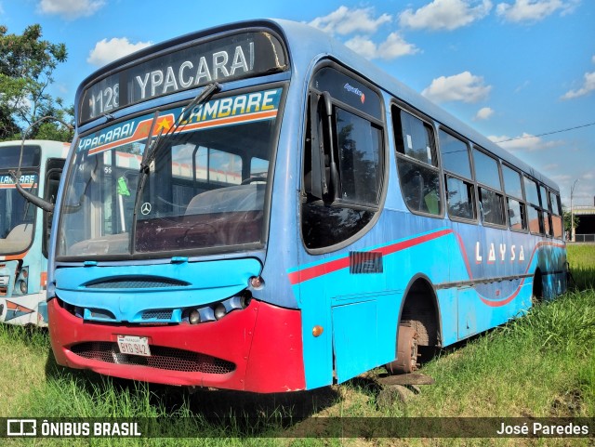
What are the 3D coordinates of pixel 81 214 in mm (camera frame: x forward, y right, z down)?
(4656, -1830, -79)

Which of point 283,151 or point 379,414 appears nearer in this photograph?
point 283,151

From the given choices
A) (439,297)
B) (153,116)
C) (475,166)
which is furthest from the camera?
(475,166)

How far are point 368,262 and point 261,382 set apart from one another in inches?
56.0

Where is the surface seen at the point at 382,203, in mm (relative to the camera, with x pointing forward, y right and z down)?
(4684, 724, -166)

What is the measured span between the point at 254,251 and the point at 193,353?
2.72 ft

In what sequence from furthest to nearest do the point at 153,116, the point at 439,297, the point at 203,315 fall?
the point at 439,297 → the point at 153,116 → the point at 203,315

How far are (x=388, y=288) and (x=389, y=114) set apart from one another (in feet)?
5.28

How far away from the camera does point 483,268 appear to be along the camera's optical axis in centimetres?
733

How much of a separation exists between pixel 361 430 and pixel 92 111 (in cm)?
361

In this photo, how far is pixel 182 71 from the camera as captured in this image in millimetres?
4285

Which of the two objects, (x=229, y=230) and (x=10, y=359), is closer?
(x=229, y=230)

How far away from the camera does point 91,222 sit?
4.56 m

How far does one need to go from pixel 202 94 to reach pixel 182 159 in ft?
1.71

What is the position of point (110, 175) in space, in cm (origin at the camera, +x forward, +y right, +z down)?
(450, -153, -40)

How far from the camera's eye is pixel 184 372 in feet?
12.2

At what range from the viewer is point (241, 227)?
142 inches

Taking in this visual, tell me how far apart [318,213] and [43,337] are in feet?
16.3

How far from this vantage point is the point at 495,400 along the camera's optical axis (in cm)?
493

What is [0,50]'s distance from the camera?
20344mm

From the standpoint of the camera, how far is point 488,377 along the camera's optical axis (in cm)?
534

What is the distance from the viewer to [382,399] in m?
4.79

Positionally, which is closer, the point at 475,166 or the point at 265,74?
the point at 265,74
